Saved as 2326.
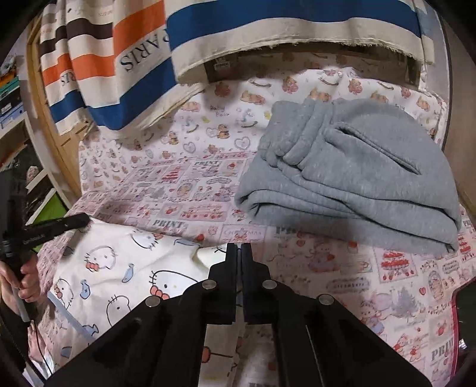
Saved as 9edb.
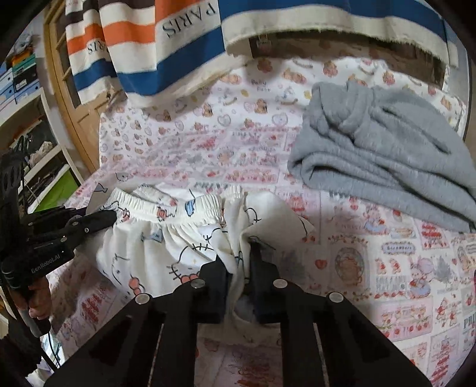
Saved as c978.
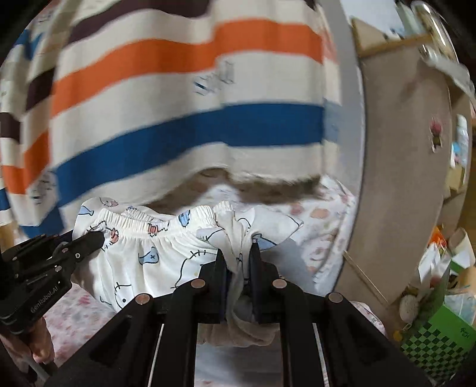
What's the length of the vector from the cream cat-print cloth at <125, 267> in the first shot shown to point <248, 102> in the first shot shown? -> about 33.5 centimeters
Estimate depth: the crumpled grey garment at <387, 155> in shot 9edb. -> about 14.1 centimeters
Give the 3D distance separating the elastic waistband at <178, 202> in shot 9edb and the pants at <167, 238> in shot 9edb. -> about 3.4 centimeters
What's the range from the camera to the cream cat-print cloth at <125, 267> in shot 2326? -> about 15.3 centimeters
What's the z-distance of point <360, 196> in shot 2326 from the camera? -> about 14.6 centimeters
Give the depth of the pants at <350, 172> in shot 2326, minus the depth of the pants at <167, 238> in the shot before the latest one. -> 2.2 centimeters
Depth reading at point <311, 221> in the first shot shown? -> about 18.3 centimeters
